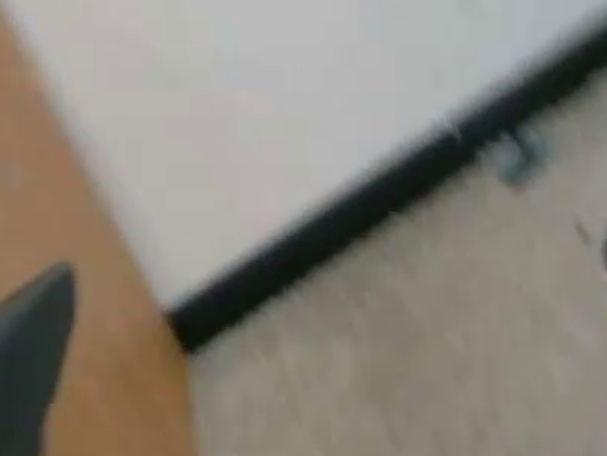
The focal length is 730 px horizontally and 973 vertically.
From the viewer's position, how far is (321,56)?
731 millimetres

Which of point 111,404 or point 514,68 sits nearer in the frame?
point 111,404

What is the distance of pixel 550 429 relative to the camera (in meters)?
0.57

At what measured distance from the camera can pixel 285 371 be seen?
739 millimetres

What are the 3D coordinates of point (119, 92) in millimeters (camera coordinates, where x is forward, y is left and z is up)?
(703, 180, 100)

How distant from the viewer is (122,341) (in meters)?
0.65

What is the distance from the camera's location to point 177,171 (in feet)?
2.44

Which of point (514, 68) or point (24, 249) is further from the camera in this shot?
point (514, 68)

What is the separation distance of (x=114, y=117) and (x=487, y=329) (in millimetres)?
386

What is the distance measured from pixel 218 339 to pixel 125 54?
26.0 centimetres

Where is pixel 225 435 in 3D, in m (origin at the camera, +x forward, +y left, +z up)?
(0.720, 0.077, -0.153)

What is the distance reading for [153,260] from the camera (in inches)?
30.44

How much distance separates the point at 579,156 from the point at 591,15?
0.396 ft

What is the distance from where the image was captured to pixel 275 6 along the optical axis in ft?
2.31

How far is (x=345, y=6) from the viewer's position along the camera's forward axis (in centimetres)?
71.9

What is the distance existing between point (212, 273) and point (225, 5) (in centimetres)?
22.3

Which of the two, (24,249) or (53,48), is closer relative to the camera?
(24,249)

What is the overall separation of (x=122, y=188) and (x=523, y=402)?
41.4 cm

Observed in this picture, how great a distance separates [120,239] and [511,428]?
1.315 ft

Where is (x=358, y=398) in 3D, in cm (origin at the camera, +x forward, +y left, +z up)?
(67.7, -5.1, -11.7)

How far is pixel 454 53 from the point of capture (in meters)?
0.76
